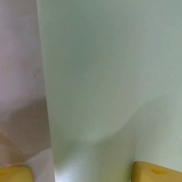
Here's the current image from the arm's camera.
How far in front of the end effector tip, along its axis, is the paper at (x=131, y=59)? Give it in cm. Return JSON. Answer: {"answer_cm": 0.5}
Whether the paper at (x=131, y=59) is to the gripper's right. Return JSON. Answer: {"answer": true}
